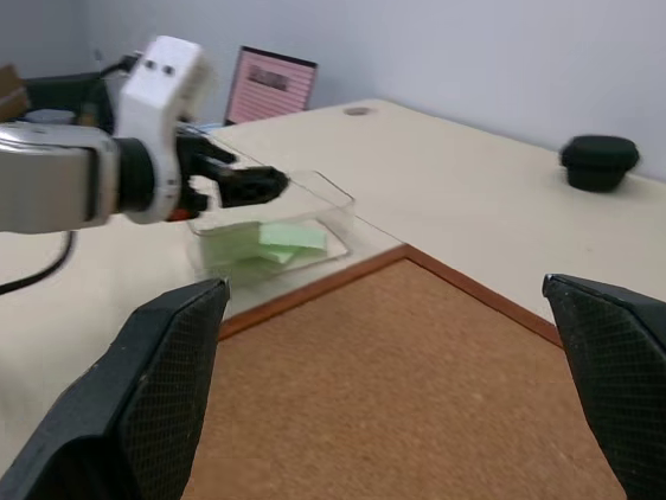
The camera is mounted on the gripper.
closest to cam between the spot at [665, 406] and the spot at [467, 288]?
the spot at [665, 406]

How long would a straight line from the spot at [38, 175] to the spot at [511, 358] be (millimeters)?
roughly 297 millimetres

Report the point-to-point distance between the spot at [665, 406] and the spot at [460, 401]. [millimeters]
roughly 224 millimetres

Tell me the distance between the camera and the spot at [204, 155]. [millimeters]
roughly 326 millimetres

